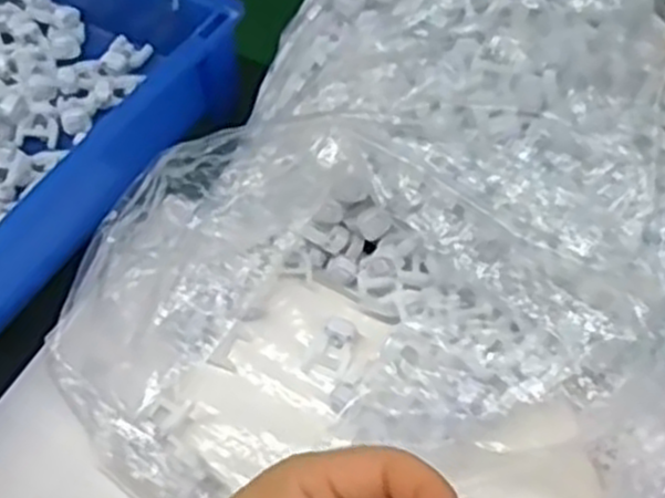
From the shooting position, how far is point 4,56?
517mm

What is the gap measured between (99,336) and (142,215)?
6.1 cm

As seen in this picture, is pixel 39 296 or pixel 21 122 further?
pixel 21 122

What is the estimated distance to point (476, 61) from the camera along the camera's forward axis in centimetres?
43.4

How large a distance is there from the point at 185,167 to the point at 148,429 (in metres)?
0.12

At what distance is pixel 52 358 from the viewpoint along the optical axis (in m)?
0.39

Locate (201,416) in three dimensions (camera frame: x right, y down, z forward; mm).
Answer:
(-61, 79, 402)

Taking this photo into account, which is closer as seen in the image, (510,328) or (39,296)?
(510,328)

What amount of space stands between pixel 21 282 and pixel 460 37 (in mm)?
250

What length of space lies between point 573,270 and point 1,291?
0.882ft

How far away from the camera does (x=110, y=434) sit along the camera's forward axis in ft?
1.24

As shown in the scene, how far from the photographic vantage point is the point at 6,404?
1.367ft

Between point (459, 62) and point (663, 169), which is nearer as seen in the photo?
point (663, 169)

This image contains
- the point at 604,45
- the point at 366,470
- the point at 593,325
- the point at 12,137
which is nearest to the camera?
the point at 366,470

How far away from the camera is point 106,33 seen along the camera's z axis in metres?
0.54

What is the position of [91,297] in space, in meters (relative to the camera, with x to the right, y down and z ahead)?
(-0.109, 0.022, 0.390)

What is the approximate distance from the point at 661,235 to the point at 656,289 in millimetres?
24

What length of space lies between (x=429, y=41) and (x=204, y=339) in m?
0.18

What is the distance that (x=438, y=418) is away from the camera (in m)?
0.37

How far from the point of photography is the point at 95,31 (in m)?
0.54

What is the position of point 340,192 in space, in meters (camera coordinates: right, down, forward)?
(0.004, -0.027, 0.426)

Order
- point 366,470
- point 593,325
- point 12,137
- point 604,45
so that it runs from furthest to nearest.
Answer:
point 12,137
point 604,45
point 593,325
point 366,470

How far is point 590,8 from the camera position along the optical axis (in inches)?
16.14
